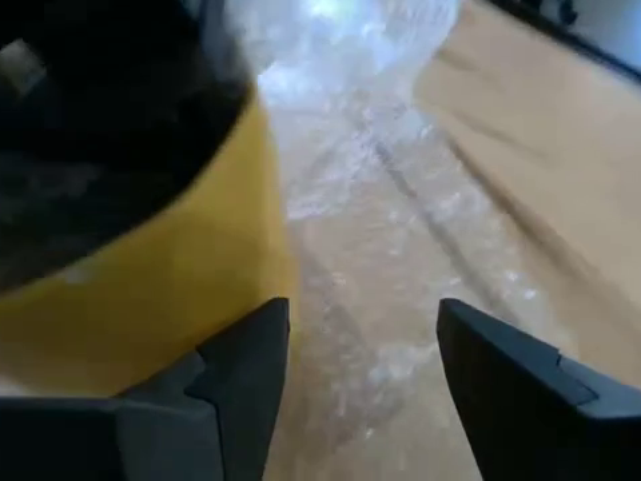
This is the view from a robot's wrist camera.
Prompt: What's the depth to pixel x=339, y=67? I need it in cm.
Response: 26.5 cm

Prompt: Depth of pixel x=453, y=106 minus depth of pixel x=46, y=249? I need it in cm.
Response: 15.6 cm

Prompt: What's the length of the vector from pixel x=46, y=249 to pixel x=357, y=322? I need it in cm.
Response: 10.9 cm

Prompt: I'd like to know the distance between pixel x=407, y=178 and pixel x=339, y=67. I need it in cm.
Response: 10.5 cm

Prompt: Looking at this photo, what's the depth of pixel x=357, y=322? I need it in cm.
Response: 16.0 cm

Prompt: Okay, pixel x=257, y=442 versus pixel x=318, y=123: which one's closer to the camera?
Response: pixel x=257, y=442

